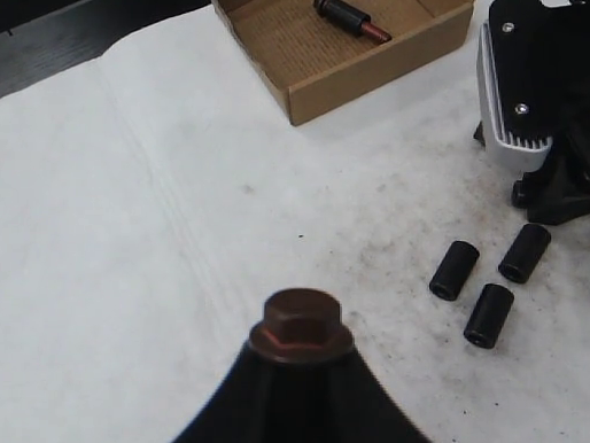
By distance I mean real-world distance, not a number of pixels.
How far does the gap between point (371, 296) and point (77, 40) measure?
34.8cm

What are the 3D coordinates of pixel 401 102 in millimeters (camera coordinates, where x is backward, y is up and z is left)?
(-421, 88, -79)

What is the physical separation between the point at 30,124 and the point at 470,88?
342mm

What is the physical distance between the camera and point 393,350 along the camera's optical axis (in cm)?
33.2

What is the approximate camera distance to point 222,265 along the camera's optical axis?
14.61 inches

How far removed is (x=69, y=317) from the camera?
365 millimetres

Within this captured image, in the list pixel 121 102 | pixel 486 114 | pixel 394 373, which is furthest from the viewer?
pixel 121 102

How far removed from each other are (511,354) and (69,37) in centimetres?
43.9

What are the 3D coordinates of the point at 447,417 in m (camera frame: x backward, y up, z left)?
(-0.311, -0.106, -0.082)

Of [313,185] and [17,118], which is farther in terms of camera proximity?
[17,118]

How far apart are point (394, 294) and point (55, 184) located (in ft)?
0.850

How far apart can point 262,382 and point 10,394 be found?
31.1cm

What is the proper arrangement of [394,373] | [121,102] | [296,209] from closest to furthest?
[394,373]
[296,209]
[121,102]

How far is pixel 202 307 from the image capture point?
1.175 feet

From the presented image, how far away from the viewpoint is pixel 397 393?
1.050ft

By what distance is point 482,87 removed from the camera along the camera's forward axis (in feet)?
0.825

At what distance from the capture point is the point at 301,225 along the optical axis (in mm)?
379

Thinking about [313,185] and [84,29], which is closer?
[313,185]

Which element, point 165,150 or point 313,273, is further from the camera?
point 165,150

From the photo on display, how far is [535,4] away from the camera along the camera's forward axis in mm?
253

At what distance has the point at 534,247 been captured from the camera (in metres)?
0.338

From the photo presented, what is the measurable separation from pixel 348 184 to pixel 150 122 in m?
0.164

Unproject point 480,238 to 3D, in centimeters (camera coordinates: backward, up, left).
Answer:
(-36.1, -1.1, -11.7)
